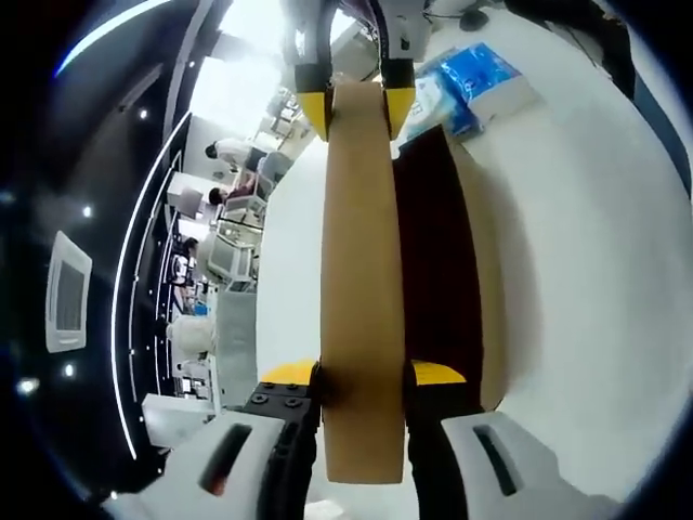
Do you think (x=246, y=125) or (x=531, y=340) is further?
(x=246, y=125)

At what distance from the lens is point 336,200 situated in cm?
12.4

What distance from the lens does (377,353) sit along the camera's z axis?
4.00 inches

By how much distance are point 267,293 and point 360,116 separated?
0.737m

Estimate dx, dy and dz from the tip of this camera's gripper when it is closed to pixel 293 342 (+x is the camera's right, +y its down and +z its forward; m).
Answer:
(-0.161, 0.154, 0.426)

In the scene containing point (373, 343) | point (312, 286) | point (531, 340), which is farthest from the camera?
point (312, 286)

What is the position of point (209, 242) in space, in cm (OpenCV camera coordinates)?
(-141.9, -20.5, 186.1)

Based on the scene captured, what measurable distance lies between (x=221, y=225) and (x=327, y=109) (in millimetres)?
2945

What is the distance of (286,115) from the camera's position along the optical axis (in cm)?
306.7

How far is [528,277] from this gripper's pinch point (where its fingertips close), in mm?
197

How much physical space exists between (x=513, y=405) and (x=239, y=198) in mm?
2851

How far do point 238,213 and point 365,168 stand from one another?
9.737 feet

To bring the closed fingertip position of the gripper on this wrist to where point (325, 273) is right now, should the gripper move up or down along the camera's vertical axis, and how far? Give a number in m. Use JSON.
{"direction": "up", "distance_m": 0.045}

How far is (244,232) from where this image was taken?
2701 mm

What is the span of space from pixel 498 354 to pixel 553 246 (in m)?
0.127

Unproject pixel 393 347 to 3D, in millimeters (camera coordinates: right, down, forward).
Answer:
(17, 40, 103)

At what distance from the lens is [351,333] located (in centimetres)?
10.5

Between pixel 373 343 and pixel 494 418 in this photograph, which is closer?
pixel 494 418

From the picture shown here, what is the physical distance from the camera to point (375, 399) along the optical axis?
9.5 centimetres

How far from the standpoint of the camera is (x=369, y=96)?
0.504 ft

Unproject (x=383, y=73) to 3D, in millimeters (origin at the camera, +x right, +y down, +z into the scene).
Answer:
(18, -129, 115)

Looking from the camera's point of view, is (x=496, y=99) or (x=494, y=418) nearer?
(x=494, y=418)

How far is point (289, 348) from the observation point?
567 mm

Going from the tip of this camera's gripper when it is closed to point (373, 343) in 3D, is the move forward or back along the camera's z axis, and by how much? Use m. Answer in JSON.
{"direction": "back", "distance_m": 0.021}

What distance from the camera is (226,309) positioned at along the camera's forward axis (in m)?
1.285

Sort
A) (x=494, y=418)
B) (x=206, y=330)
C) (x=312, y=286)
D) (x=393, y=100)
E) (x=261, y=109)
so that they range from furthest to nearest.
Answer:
(x=261, y=109)
(x=206, y=330)
(x=312, y=286)
(x=393, y=100)
(x=494, y=418)

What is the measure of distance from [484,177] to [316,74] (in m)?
0.231
